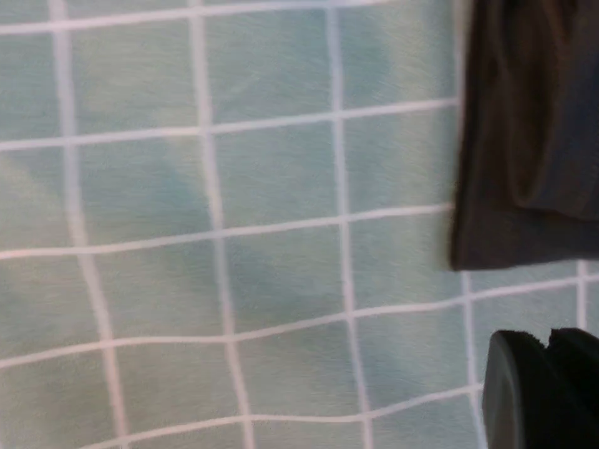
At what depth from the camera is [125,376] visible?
215mm

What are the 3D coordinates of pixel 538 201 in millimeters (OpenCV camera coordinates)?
(89, -9, 206)

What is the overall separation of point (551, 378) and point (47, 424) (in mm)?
191

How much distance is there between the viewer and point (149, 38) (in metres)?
0.193

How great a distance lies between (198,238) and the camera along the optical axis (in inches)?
8.16

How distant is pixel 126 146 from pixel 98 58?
3.0 cm

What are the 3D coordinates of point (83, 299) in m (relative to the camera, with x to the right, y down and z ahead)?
(-0.078, 0.027, 0.209)

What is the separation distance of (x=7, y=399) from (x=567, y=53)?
0.237m

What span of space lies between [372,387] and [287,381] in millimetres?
34

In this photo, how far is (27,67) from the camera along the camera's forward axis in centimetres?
19.4

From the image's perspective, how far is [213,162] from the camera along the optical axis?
7.96 inches

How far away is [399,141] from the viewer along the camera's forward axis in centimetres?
20.5

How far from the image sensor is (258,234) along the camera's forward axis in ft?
0.684

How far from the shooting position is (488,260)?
21.3 centimetres

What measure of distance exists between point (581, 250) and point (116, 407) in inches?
7.39

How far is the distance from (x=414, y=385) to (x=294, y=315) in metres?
0.057

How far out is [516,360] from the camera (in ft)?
0.329

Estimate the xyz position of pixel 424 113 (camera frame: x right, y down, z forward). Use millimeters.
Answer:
(46, -41, 204)
